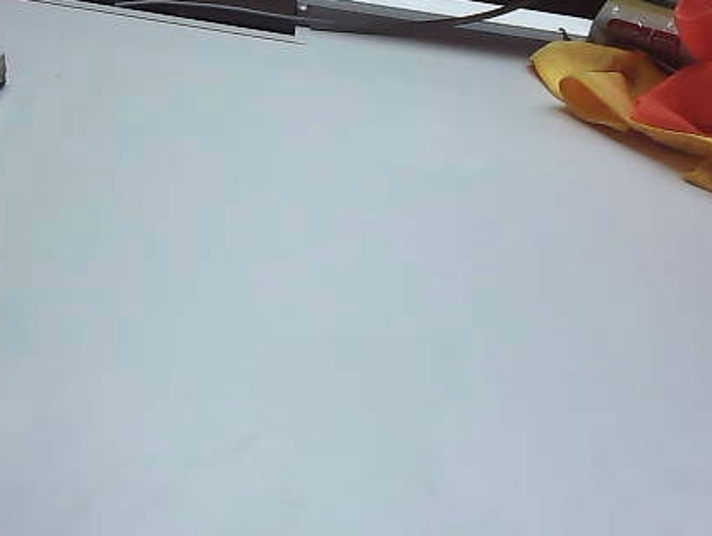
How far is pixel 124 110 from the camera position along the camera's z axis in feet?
1.62

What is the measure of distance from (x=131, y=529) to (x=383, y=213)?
249 mm

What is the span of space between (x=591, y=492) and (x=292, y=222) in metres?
0.20

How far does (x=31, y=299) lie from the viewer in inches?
12.83

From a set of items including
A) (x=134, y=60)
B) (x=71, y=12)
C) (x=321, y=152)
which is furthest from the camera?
(x=71, y=12)

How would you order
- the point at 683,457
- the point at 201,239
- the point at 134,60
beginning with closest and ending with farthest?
1. the point at 683,457
2. the point at 201,239
3. the point at 134,60

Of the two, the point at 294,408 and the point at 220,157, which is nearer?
the point at 294,408

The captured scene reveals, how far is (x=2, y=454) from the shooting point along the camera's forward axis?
25.8 cm

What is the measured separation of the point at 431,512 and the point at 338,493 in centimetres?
3.3

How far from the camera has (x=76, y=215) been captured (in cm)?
38.5

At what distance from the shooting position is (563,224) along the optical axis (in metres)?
0.48

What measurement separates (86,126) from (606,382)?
0.33m

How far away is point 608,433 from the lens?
0.33m

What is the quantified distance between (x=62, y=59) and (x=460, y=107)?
0.986 feet

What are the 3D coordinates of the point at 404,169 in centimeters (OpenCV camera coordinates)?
(3.1, -6.3, 50.4)

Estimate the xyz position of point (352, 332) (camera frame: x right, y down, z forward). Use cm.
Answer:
(-0.2, 2.9, 35.3)

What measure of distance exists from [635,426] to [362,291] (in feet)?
0.43

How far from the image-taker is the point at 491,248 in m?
0.44

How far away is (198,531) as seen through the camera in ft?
0.82

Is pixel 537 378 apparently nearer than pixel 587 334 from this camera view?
Yes

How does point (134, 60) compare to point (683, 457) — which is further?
point (134, 60)

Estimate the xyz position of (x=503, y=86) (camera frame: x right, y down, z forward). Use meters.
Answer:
(0.124, -0.153, 0.673)

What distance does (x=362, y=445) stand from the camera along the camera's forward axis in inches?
11.70
